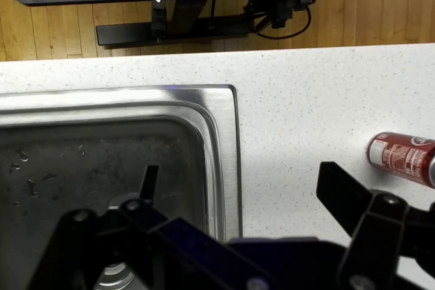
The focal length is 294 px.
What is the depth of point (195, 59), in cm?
39.0
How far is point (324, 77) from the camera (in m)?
0.408
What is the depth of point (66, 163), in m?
0.520
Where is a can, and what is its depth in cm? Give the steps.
Position in the image: (403, 157)
Opposite edges: (402, 177), (409, 135)
Size in the image = √((409 - 402)² + (177 - 135)²) = 43 px
Real size ≈ 5.5 cm
Distance from the camera = focal length · real size / size in the image = 294 · 5.5 / 43 = 37.6 cm
